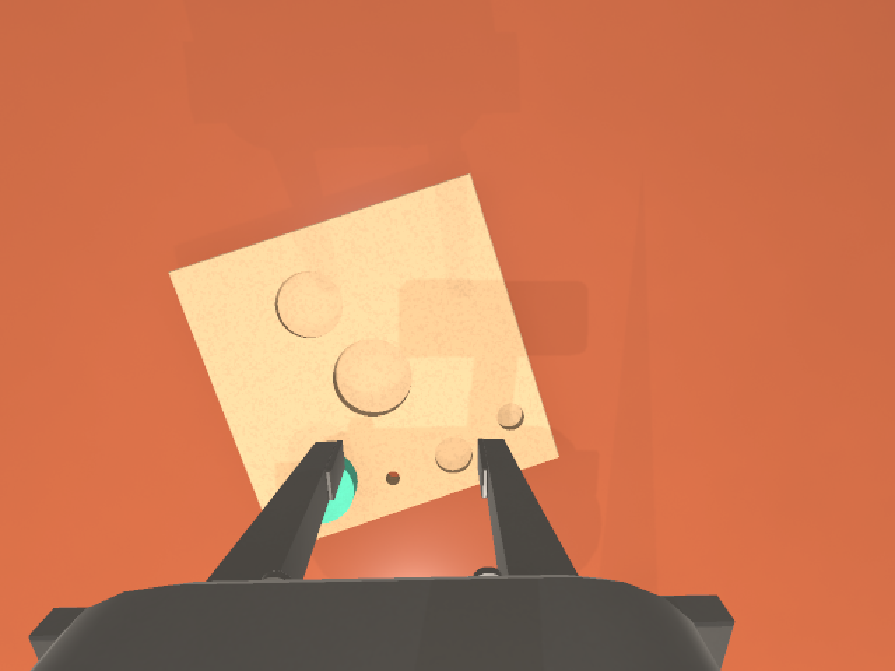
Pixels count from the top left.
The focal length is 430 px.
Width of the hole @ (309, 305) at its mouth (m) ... 0.026 meters
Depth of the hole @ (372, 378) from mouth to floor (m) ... 0.006 meters
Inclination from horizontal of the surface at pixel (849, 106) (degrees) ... 0 deg
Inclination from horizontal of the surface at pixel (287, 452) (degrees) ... 0 deg
